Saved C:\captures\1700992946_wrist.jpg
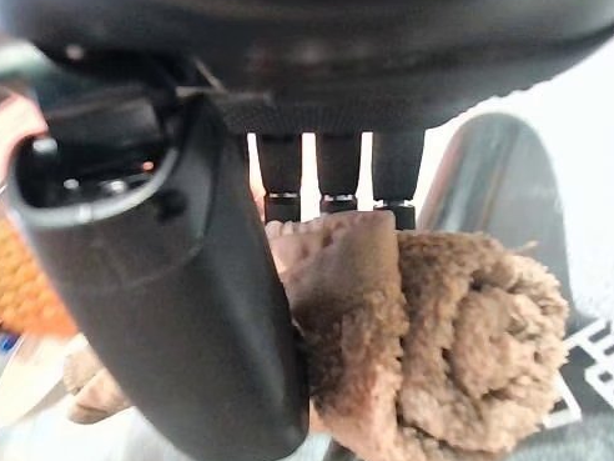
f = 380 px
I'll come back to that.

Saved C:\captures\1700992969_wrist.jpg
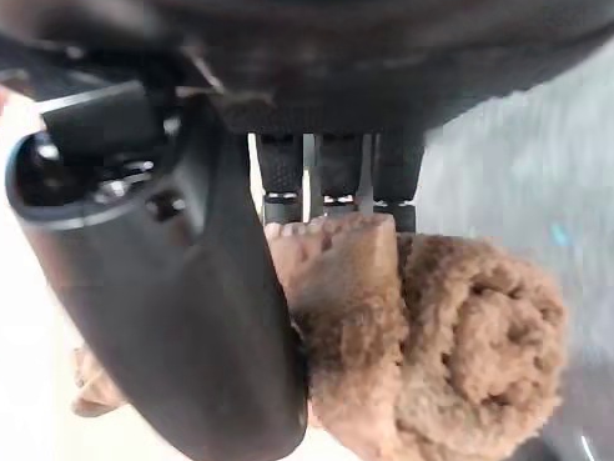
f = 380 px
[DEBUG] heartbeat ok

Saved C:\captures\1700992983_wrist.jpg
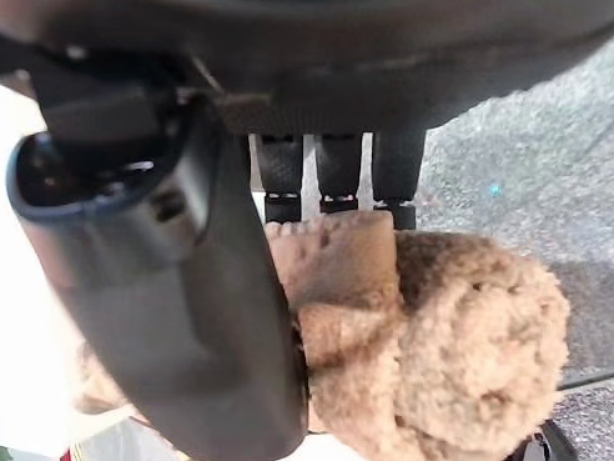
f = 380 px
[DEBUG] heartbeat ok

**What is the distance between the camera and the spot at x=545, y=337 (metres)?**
roughly 0.088 m

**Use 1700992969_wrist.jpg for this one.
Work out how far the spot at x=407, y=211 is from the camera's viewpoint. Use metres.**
roughly 0.142 m

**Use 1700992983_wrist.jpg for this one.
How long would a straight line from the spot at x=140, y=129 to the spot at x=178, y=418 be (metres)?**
roughly 0.059 m

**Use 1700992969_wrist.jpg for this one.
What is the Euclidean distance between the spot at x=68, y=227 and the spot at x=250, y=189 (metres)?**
roughly 0.033 m

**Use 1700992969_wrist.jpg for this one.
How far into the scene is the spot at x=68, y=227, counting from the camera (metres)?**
roughly 0.052 m

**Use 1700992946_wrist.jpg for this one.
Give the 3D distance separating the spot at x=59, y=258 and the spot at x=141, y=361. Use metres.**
roughly 0.024 m

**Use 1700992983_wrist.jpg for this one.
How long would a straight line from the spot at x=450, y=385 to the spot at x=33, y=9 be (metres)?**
roughly 0.099 m

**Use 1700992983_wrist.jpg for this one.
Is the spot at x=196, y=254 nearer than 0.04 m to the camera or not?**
nope

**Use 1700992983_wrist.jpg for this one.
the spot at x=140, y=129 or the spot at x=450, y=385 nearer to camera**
the spot at x=140, y=129

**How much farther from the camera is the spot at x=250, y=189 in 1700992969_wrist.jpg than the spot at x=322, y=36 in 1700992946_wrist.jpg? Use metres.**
0.024 m

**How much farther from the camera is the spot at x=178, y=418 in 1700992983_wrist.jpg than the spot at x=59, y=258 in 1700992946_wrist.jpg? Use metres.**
0.024 m

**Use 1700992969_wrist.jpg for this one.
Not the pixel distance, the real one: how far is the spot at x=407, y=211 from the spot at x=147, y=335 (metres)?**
roughly 0.103 m

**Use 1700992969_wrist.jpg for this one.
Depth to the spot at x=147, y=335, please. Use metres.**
roughly 0.067 m

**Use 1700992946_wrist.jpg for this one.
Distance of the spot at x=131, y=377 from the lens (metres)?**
roughly 0.070 m

